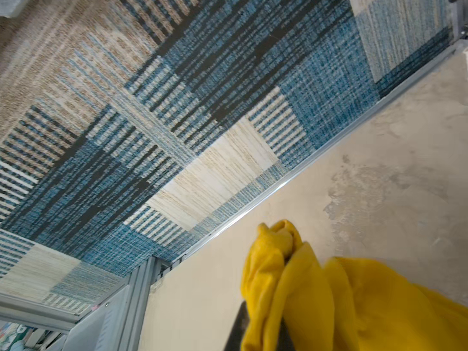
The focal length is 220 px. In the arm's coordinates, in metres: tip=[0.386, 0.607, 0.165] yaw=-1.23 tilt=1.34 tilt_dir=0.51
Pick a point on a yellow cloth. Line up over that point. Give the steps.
Yellow cloth: pixel (377, 342)
Going straight down, the gripper lands at: (257, 313)
Offset right in the image: about 0.027 m
Offset up in the image: about 0.007 m (measured parallel to the ground, though from here the point appears below the landing spot)
Image right, in the arm's axes = (cos(yaw), sin(yaw)) = (cos(-1.23), sin(-1.23)) = (0.334, -0.942)
Image up, in the arm's axes = (-sin(yaw), cos(yaw)) = (0.942, 0.334)
Move = offset right * image right + offset up * image up = 0.027 * (0.334, -0.942) + 0.007 * (0.942, 0.334) = (0.016, -0.023) m
Target = tip + move = (0.386, 0.607) + (0.016, -0.023) = (0.402, 0.584) m
Length of the move = sqrt(0.016^2 + (-0.023)^2) = 0.028 m
Lined up to begin with (within 0.02 m)? 0.028 >= 0.02, so no
